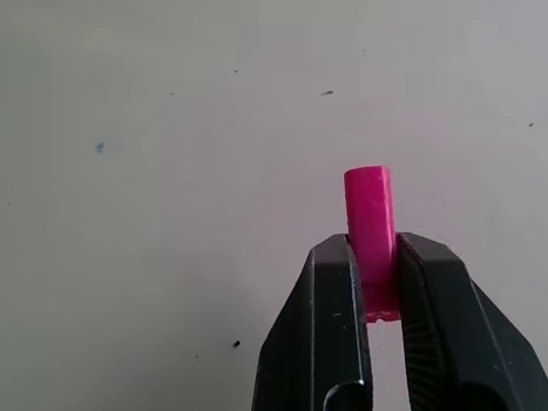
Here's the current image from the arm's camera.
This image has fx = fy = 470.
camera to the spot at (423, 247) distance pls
8.4 centimetres.
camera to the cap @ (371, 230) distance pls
9.2 centimetres.
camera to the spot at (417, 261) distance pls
7.7 centimetres.
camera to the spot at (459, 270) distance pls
7.2 centimetres.
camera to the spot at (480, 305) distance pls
6.5 centimetres.
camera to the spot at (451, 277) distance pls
7.0 centimetres.
